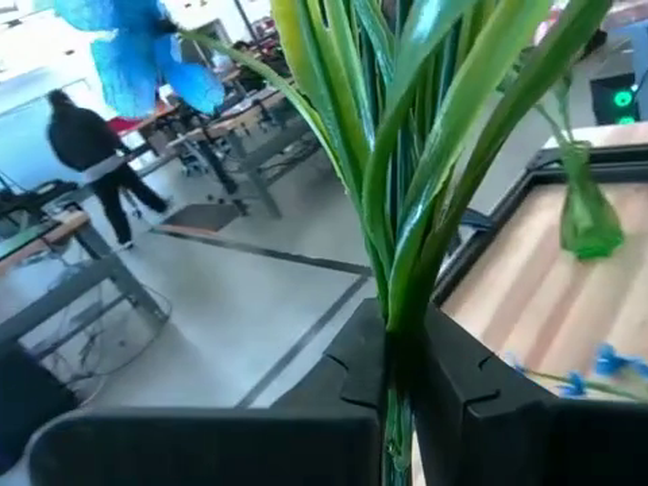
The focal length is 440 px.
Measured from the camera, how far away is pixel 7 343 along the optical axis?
2.54 meters

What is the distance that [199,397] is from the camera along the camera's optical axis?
87.12 inches

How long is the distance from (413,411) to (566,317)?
0.41 m

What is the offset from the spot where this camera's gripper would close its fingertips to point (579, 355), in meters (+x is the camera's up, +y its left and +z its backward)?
(-0.084, -0.219, -0.277)

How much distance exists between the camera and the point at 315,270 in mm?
2755

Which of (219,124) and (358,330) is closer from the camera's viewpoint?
(358,330)

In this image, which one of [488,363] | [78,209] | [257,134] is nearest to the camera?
[488,363]

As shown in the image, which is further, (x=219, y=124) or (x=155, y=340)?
(x=219, y=124)

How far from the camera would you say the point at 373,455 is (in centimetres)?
3.6

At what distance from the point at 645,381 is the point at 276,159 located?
4119 mm

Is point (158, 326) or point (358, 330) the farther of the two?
point (158, 326)

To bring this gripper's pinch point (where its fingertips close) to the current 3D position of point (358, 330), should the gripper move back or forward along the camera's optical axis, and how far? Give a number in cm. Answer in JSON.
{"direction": "back", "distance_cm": 2.3}

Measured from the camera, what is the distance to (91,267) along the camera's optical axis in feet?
9.90

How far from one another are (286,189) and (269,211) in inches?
18.67

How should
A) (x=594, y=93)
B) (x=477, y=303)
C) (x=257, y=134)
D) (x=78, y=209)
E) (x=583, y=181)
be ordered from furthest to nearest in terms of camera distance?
(x=257, y=134)
(x=78, y=209)
(x=594, y=93)
(x=477, y=303)
(x=583, y=181)

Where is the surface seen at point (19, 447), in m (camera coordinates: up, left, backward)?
(-1.122, 1.663, -2.497)

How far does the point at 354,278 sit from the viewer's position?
2448mm

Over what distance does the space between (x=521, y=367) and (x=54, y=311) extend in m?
3.07

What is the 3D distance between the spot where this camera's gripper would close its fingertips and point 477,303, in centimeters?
43.6

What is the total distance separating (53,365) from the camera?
9.446 ft

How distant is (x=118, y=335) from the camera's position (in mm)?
3234

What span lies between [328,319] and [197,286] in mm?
1495

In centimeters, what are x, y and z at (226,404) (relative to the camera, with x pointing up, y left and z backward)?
(-75.5, 45.4, -207.4)

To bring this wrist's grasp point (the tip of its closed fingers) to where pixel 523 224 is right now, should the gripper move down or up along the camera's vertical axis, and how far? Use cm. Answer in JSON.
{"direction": "up", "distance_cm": 4.6}

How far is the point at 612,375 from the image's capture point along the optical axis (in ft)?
1.16

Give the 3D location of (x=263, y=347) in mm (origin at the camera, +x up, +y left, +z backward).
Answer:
(-549, 311, -2322)

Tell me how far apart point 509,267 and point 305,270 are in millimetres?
2313
